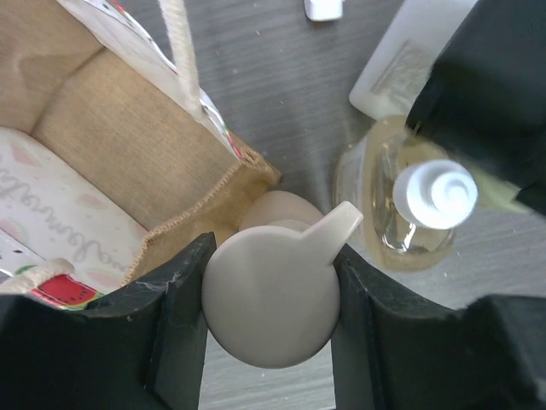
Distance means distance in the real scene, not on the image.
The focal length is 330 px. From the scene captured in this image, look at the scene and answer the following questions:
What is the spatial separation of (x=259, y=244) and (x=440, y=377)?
0.07 m

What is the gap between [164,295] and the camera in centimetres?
8.2

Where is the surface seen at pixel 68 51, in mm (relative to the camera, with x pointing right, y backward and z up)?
(-189, -306, 144)

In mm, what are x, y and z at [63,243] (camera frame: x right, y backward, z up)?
(-148, -233, -25)

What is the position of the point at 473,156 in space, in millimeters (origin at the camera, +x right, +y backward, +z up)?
(81, -133, 20)

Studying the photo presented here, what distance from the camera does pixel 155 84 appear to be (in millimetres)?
322

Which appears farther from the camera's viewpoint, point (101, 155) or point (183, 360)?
point (101, 155)

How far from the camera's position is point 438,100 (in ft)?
0.41

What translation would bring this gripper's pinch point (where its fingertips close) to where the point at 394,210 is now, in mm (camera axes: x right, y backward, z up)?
(65, -22, 15)

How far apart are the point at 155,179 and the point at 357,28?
0.24 m

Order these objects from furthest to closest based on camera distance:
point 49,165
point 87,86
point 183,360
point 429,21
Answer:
point 87,86
point 49,165
point 429,21
point 183,360

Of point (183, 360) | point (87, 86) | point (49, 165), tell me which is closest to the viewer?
point (183, 360)

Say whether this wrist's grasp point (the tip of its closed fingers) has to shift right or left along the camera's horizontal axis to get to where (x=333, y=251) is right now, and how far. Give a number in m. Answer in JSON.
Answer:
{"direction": "right", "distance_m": 0.022}

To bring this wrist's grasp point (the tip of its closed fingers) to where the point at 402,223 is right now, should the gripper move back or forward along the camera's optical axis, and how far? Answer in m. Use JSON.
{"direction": "forward", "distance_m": 0.019}

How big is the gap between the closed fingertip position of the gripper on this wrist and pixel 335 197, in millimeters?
172

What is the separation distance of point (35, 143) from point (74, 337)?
0.34 meters

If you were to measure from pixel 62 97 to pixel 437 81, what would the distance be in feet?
1.14

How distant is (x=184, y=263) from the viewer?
10.7 centimetres

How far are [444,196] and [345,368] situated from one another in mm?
84

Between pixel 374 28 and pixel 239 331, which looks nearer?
pixel 239 331

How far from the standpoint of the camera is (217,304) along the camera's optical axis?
112 mm

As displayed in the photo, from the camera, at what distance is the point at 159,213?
33.1 centimetres

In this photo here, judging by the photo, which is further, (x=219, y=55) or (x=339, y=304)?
(x=219, y=55)

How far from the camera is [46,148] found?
33.2 cm

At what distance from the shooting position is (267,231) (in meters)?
0.11

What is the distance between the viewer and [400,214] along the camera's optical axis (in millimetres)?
161

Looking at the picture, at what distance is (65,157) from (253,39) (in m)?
0.22
